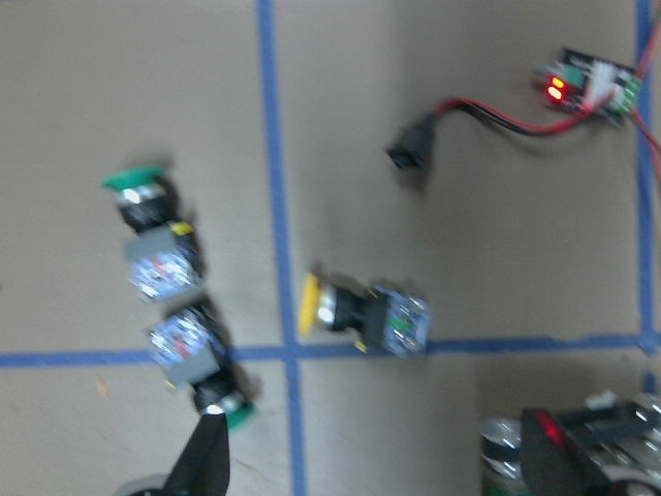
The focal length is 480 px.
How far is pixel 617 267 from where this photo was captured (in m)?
0.296

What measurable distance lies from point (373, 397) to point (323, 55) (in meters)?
0.214

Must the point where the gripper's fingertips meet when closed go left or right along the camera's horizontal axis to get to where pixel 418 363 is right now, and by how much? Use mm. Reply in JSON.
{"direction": "right", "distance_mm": 41}

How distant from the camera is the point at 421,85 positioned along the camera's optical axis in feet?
0.946

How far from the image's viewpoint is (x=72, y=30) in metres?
0.293

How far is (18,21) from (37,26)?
1.3 cm

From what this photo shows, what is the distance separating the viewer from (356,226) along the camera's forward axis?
0.295 m

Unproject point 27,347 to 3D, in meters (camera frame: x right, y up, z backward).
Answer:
(-0.201, -0.066, -0.312)

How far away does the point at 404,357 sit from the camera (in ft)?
0.987

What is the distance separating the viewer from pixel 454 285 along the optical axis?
29.7 cm

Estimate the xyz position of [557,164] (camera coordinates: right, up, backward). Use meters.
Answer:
(0.134, 0.050, -0.288)

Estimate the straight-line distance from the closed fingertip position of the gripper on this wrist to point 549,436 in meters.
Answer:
0.057

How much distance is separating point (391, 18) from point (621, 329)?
0.240 metres

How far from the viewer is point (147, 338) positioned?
310 millimetres

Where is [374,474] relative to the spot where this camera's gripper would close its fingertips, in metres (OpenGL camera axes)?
(0.014, -0.089, -0.148)

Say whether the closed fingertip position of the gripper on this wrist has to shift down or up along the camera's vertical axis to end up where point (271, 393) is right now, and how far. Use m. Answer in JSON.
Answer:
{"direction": "down", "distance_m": 0.036}

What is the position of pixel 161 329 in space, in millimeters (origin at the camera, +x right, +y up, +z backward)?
(-109, -52, -301)

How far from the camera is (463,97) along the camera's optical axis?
288 millimetres

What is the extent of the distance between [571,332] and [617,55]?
0.563 feet

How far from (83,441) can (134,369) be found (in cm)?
6.1

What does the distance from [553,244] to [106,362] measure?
0.294m

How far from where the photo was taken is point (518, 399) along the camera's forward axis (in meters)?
0.304
